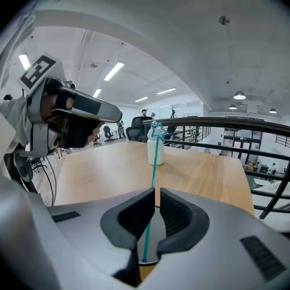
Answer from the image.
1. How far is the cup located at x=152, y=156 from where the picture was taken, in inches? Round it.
It's about 16 in away.
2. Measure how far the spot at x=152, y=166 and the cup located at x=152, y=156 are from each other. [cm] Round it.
Just about 5 cm.
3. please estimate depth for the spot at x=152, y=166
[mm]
About 429 mm from the camera.
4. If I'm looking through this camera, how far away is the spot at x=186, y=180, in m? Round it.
The spot at x=186, y=180 sits about 0.28 m away.
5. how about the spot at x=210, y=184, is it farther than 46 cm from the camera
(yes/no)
no
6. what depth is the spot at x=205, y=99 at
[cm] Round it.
The depth is 308 cm.
